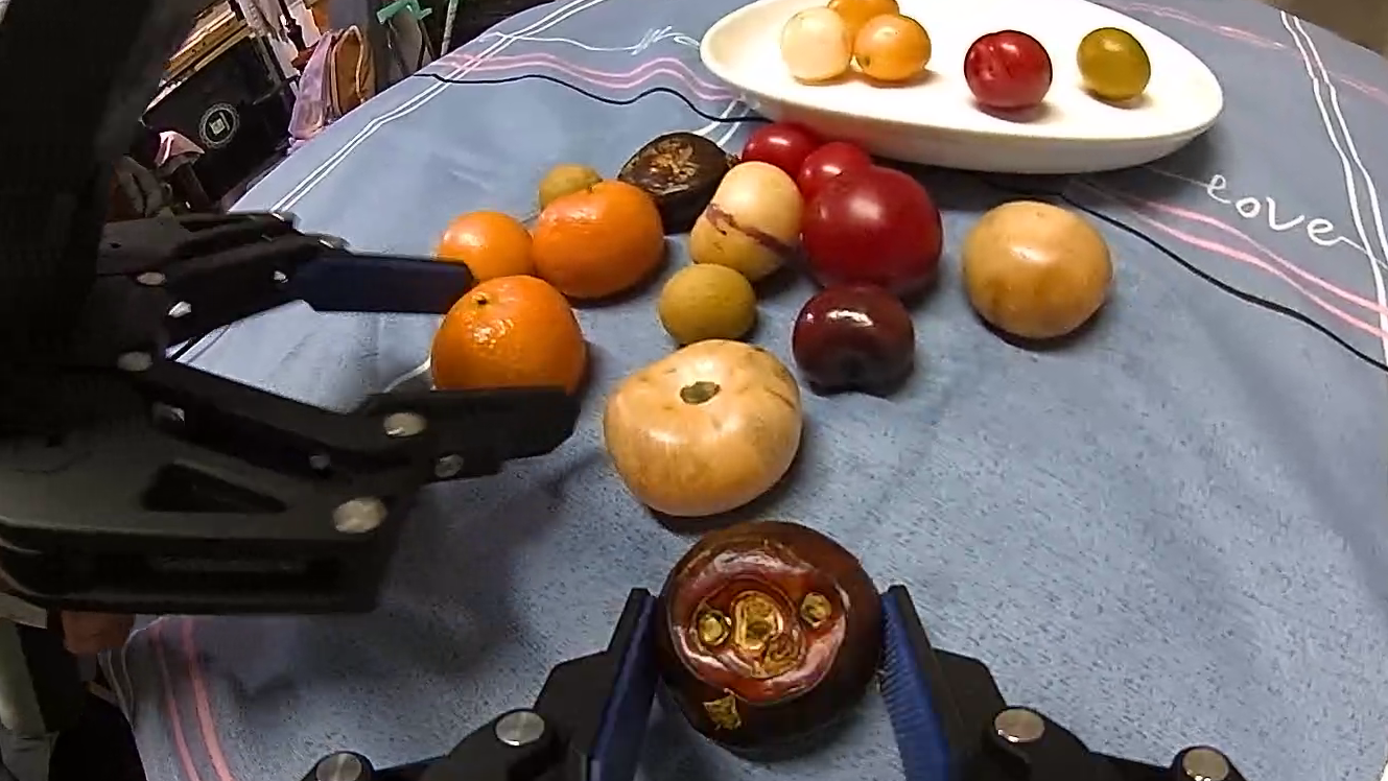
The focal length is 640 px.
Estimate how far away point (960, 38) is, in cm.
30.8
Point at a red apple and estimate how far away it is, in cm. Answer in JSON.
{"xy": [1010, 69], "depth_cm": 22.0}
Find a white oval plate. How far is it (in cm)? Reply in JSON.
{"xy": [928, 121], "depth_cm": 18.4}
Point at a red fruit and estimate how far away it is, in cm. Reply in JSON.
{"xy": [871, 225], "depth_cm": 16.8}
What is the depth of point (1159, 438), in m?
0.145
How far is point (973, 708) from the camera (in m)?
0.081
